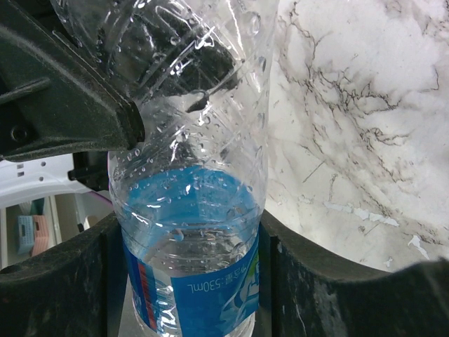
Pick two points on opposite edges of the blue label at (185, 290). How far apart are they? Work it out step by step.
Real span ≈ 4.5 cm
Edge pixels: (134, 294), (258, 285)
Apparent span = √((258 − 134)² + (294 − 285)²) = 124 px
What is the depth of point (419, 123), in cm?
21.6
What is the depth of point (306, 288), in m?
0.066
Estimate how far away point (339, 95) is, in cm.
26.4
